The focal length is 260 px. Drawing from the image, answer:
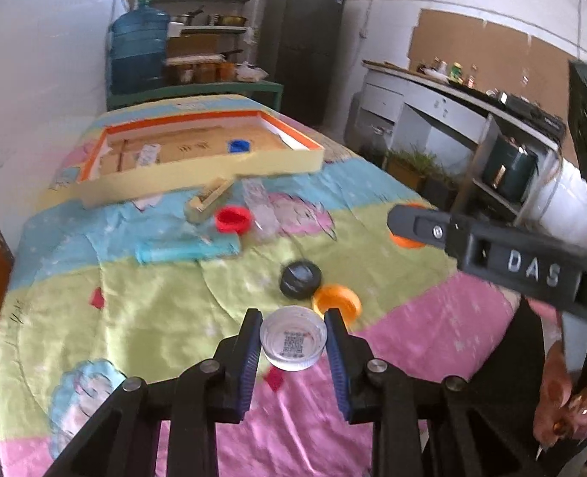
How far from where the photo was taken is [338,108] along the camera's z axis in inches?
91.20

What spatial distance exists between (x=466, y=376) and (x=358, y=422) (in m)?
0.131

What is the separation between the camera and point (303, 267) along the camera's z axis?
183 millimetres

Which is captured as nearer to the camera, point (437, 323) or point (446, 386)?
point (446, 386)

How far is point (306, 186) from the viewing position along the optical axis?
0.997 feet

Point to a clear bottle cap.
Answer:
(294, 344)

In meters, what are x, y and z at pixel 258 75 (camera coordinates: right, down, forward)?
(-0.166, -0.784, 1.076)

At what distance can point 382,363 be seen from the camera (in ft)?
0.251

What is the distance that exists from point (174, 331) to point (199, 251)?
0.218 ft

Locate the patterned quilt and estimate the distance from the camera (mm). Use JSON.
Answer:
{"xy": [161, 304], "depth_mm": 153}

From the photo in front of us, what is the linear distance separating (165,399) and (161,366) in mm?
70

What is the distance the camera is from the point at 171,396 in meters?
0.066

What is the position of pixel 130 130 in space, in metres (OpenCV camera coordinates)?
(-0.283, -0.190, 0.365)

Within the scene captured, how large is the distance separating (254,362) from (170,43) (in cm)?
132.2

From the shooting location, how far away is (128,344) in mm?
125

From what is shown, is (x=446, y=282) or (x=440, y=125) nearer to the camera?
(x=446, y=282)

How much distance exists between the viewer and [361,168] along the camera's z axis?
0.386 meters

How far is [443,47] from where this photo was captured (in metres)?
1.218

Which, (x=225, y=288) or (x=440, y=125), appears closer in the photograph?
(x=225, y=288)
